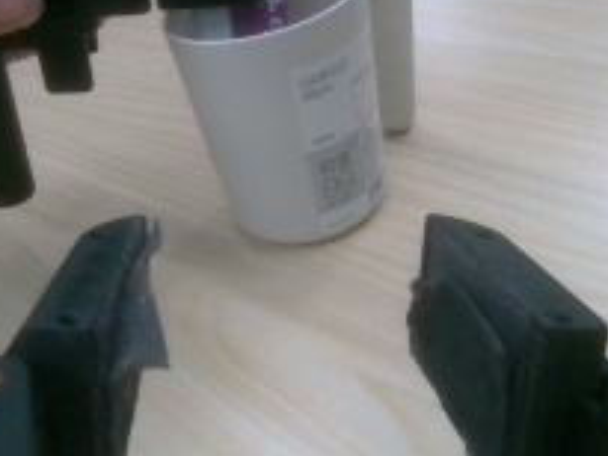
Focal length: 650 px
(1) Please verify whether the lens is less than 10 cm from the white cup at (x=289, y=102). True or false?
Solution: False.
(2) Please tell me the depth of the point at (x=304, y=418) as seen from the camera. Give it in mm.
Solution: 210 mm.
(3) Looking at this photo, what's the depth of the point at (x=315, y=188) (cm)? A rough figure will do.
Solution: 25 cm.
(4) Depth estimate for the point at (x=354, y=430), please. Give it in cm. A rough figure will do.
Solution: 20 cm.
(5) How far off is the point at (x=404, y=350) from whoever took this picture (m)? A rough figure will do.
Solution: 0.22 m.
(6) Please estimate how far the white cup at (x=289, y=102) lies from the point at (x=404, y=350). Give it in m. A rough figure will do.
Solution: 0.09 m.
